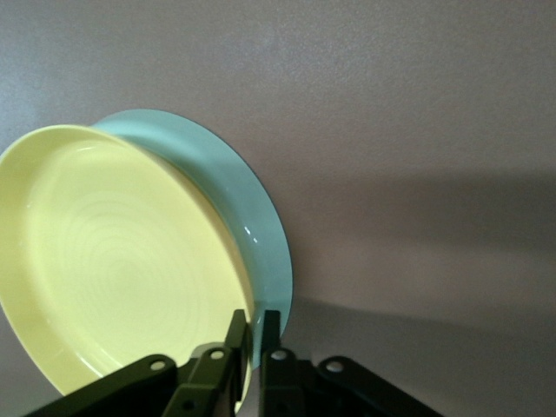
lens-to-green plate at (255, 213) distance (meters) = 0.17
